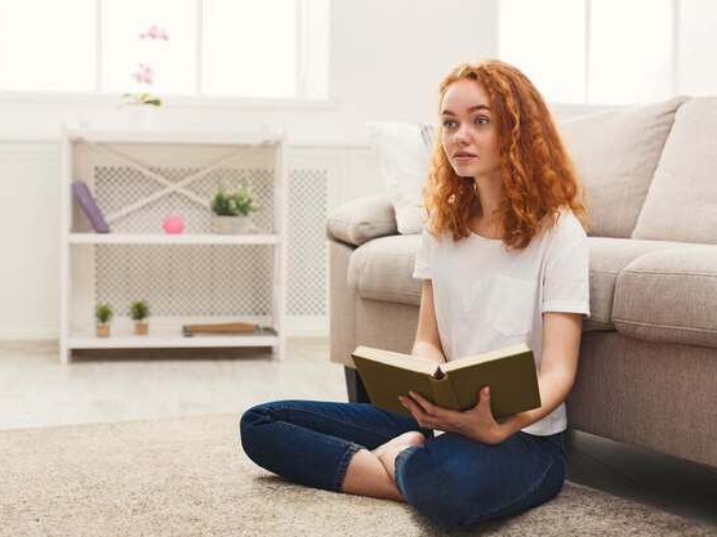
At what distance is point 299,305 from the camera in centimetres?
425

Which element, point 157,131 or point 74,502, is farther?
point 157,131

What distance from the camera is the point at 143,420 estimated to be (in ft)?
8.62

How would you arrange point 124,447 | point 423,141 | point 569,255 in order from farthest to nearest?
point 423,141
point 124,447
point 569,255

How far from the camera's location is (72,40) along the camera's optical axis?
165 inches

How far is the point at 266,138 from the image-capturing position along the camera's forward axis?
3.79 metres

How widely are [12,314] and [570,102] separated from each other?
2602 mm

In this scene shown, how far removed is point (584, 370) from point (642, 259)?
0.24m

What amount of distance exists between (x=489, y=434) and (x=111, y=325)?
273 cm

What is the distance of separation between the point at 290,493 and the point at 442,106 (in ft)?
2.45

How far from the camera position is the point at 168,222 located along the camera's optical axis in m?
3.87

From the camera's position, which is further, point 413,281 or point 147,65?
point 147,65

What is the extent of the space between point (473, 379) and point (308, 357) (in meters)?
2.44

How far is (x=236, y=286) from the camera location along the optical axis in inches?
164

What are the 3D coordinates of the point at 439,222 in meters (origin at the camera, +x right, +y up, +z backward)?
(0.15, 0.08, -1.88)

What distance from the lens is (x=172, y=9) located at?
4257mm

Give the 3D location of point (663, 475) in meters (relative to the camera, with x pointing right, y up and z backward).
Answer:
(0.63, -0.43, -2.11)

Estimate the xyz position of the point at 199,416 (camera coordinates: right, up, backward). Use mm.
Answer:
(-416, -387, -2675)

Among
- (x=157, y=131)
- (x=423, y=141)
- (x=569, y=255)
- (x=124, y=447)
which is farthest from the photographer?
(x=157, y=131)

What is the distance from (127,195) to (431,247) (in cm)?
240

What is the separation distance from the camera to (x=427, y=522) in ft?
5.57

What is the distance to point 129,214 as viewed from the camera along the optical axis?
4.08 m

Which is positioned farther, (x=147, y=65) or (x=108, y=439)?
(x=147, y=65)
